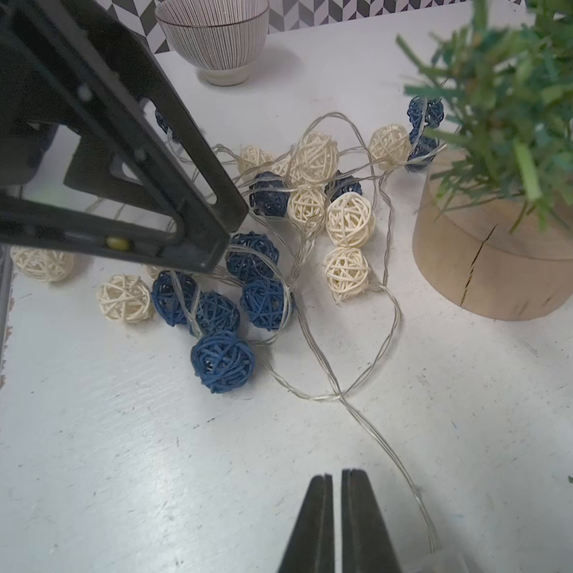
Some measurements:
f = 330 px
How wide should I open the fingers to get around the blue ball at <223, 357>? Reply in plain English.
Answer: Around 2.9 cm across.
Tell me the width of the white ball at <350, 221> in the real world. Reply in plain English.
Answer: roughly 3.1 cm
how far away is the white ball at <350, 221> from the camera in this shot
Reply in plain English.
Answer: 21.1 cm, roughly.
